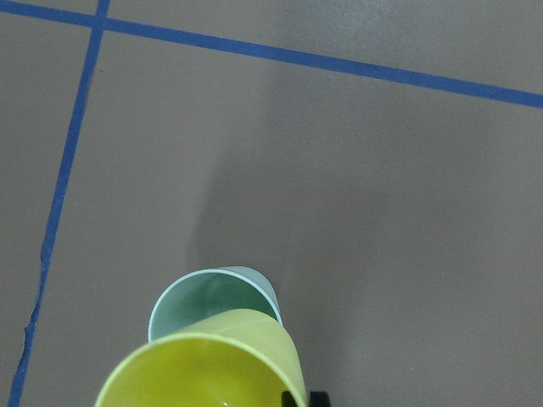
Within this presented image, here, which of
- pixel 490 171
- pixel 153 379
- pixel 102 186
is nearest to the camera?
pixel 153 379

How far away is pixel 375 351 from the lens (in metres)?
0.295

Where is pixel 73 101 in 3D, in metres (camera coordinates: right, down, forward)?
(-0.161, -0.082, 0.318)

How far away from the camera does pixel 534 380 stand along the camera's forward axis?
28.6 centimetres

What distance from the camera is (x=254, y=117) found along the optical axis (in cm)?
30.6

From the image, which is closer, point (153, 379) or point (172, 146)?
point (153, 379)

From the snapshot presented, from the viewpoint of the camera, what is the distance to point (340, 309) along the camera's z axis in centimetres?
29.8

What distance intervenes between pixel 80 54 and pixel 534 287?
1.298 ft

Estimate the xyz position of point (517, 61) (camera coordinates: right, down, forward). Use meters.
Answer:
(0.183, -0.105, 0.290)

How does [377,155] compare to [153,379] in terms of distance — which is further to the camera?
[377,155]

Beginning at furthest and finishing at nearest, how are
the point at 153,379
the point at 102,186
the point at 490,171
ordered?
the point at 102,186 > the point at 490,171 > the point at 153,379

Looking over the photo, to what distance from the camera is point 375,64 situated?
0.299m

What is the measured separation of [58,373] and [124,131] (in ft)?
0.666

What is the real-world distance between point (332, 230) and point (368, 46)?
0.472ft

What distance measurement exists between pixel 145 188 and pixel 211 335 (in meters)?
0.186

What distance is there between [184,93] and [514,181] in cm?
25.9

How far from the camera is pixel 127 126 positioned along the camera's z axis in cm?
31.4

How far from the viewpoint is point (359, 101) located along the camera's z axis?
0.299m

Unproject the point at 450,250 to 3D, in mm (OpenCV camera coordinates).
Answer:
(134, 36, 292)

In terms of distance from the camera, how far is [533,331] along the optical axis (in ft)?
0.939

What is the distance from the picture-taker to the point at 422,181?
11.58 inches

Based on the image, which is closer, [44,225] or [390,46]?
[390,46]

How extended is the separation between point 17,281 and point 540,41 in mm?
449
